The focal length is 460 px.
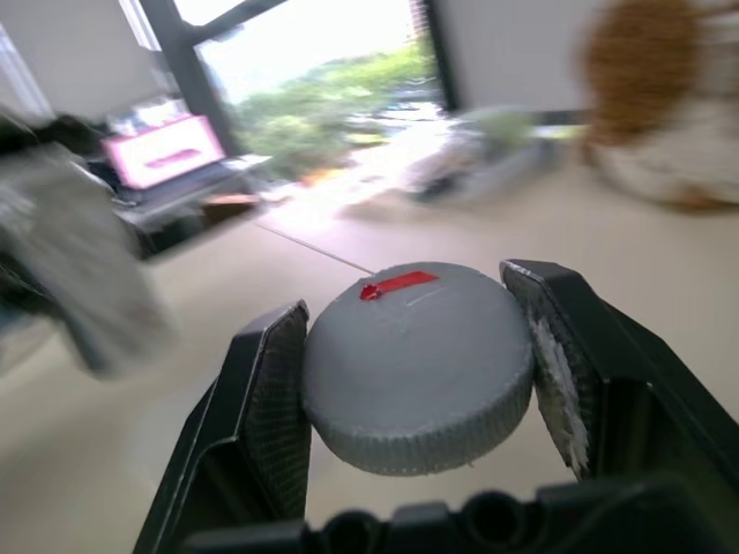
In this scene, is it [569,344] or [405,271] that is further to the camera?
[405,271]

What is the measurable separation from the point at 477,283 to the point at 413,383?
0.028m

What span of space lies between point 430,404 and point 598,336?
0.028 metres

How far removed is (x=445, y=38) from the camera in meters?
0.754

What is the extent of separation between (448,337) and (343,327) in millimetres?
22

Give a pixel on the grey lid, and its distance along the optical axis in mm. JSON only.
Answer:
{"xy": [416, 364], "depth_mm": 81}

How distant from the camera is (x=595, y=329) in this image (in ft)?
0.209

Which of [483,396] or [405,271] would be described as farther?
[405,271]

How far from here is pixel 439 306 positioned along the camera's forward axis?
91mm

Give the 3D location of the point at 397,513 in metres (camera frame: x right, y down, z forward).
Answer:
(0.005, 0.032, 0.061)

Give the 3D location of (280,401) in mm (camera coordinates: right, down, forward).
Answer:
(-14, 21, 77)

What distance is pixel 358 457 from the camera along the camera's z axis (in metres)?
0.075

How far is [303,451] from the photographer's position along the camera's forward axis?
0.268 ft

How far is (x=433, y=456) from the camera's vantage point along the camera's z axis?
0.071m

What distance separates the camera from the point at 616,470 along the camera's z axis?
2.49 inches

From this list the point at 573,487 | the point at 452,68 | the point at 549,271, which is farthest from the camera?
the point at 452,68

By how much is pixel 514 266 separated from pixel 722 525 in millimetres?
51

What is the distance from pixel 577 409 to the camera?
0.211ft
